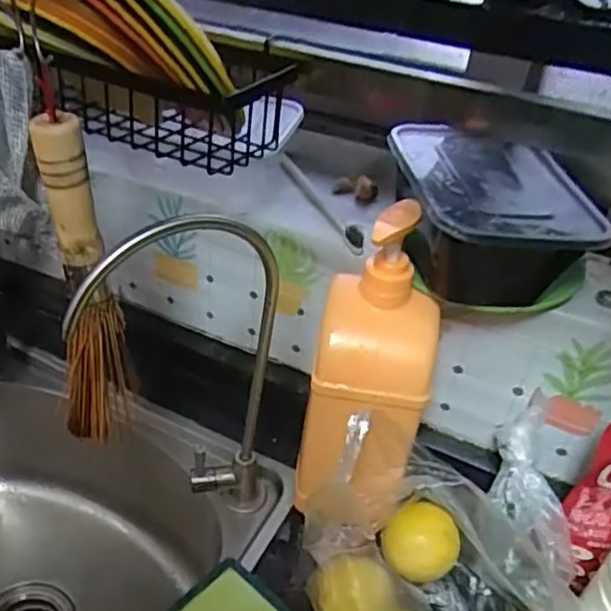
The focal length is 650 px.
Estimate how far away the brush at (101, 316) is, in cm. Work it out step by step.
Edges: (62, 112), (106, 440)
True size parallel to the image plane ≈ 22.7 cm
Size in pixels = √((106 − 62)² + (440 − 112)²) = 331 px
Distance = focal length × true size / size in pixels = 650 × 22.7 / 331 = 44.6 cm
